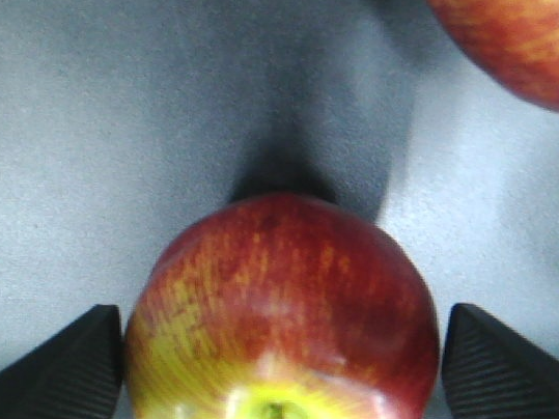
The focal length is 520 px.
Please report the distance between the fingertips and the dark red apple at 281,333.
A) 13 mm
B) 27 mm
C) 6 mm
B) 27 mm

